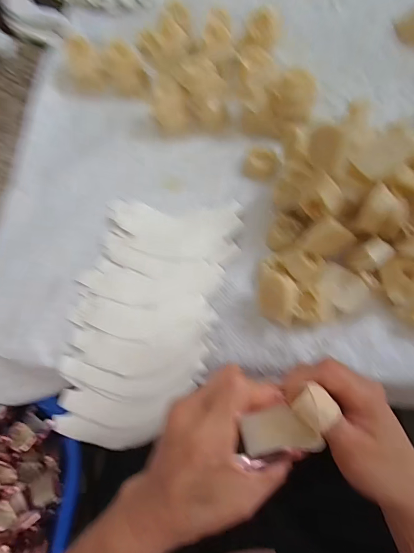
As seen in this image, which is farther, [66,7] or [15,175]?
[66,7]

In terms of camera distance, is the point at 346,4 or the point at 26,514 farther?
the point at 346,4

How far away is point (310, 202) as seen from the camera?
30.9cm

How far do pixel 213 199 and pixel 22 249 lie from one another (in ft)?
0.69

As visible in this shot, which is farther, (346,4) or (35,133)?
(346,4)

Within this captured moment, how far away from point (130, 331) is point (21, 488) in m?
0.29

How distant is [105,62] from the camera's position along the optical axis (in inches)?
15.89

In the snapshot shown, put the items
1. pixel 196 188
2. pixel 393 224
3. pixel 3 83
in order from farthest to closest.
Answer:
pixel 3 83
pixel 196 188
pixel 393 224

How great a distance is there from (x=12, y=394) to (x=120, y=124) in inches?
12.86

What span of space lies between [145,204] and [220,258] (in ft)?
0.36

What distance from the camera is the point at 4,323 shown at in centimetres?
32.1

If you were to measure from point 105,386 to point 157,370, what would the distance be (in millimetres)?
49

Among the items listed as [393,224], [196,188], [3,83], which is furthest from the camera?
[3,83]

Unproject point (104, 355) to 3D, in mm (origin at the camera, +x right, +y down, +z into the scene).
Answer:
(-97, 74, 309)

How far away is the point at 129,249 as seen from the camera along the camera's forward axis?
1.136 feet

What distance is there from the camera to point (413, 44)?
1.483 feet

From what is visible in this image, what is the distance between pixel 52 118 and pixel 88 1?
0.687 ft

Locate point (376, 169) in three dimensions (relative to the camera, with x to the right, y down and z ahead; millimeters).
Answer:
(144, -91, 278)

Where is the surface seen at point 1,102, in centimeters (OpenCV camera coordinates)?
(-27.2, -22.9, 43.4)

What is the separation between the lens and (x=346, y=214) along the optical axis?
0.973ft

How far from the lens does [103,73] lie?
408 millimetres

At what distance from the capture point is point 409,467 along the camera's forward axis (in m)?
0.21

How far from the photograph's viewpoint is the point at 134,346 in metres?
0.31
